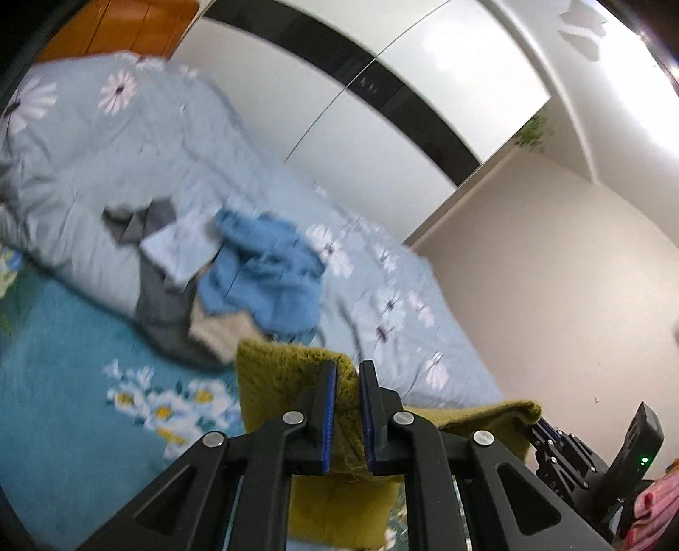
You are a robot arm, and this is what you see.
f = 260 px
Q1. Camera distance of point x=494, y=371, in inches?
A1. That's 83.4 in.

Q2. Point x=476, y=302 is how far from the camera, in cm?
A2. Approximately 256.3 cm.

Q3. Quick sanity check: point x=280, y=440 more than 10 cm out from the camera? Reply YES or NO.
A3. NO

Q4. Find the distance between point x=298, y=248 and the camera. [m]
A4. It's roughly 0.499 m from the lens.

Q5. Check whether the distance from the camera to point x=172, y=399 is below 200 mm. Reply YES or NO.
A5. NO

